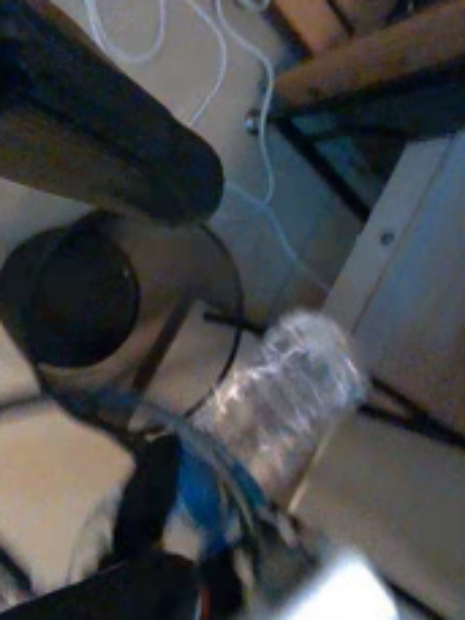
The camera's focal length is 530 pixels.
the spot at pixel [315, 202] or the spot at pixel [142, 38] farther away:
the spot at pixel [315, 202]
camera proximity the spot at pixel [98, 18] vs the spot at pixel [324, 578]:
the spot at pixel [324, 578]
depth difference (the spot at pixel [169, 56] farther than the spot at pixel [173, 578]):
70.0 cm
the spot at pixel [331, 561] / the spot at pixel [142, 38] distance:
79.0 cm
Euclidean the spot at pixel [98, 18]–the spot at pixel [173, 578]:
79.4 cm
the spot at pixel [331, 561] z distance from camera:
13.7 cm
